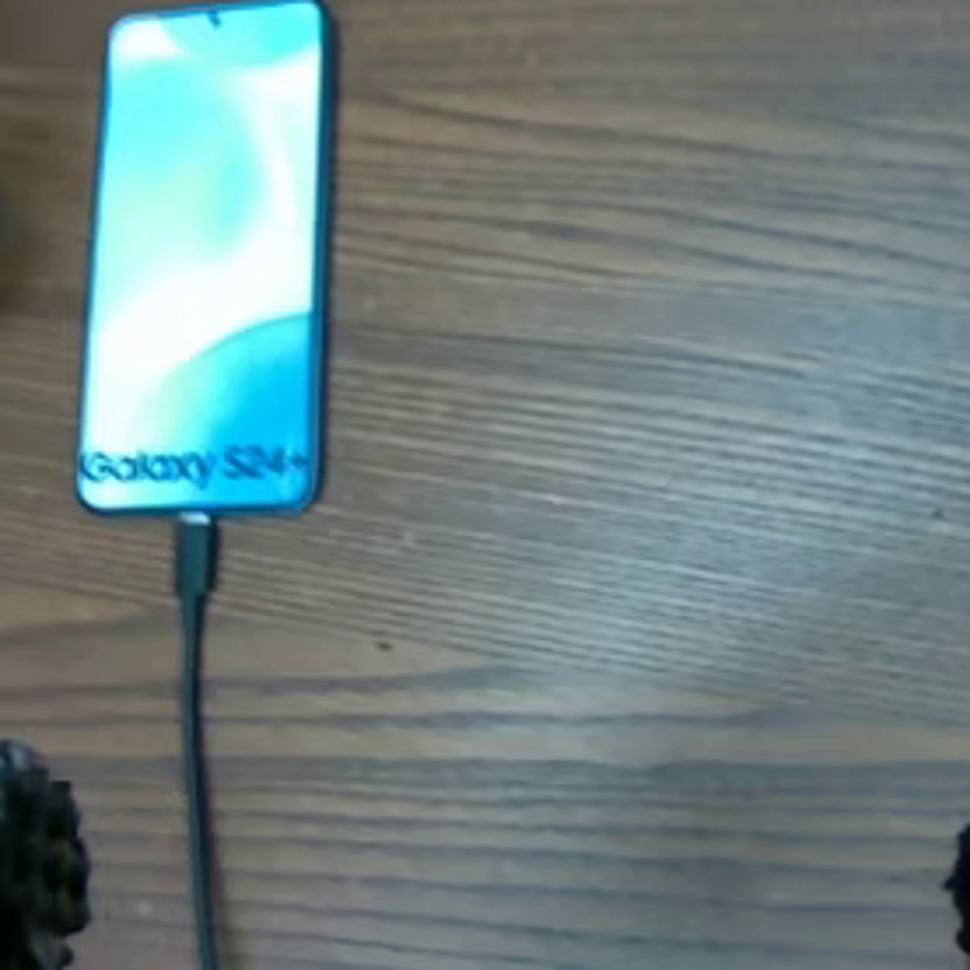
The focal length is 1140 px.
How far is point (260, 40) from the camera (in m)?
0.347
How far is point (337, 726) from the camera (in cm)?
31.4
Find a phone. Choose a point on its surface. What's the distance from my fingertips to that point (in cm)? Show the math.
Where the fingertips would meet: pixel (540, 814), depth ≈ 9.5 cm
Phone: pixel (208, 257), depth ≈ 33.9 cm
Forward = object depth - fingertip depth = 33.9 - 9.5 = 24.4 cm
Right of the fingertips ≈ -10.0 cm
Down from the fingertips ≈ -7.7 cm
Straight-line distance = √(forward² + right² + down²) = √(24.4² + (-10.0)² + (-7.7)²) = 27.5 cm
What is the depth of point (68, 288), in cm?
35.4
